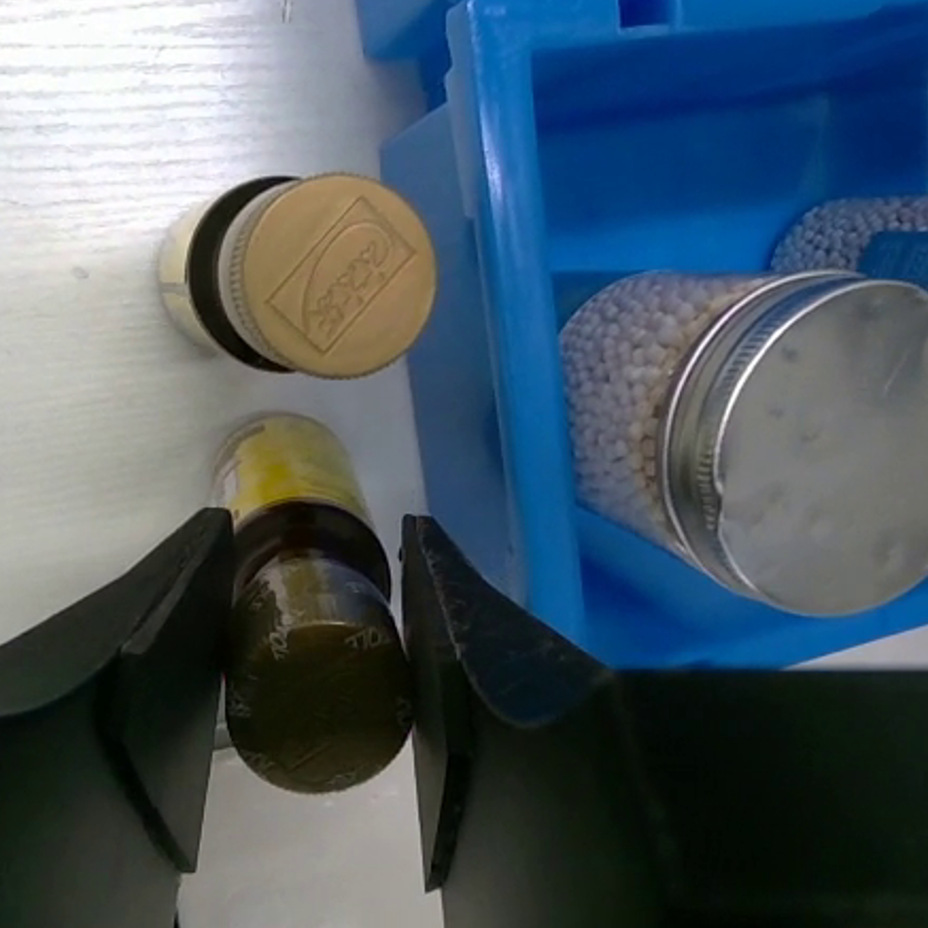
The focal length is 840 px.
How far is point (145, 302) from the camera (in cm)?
25.4
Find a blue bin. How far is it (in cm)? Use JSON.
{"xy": [597, 149], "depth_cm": 27.4}
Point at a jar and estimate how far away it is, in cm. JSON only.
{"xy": [784, 430], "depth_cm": 13.1}
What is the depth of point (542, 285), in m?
0.162
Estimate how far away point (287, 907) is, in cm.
30.1
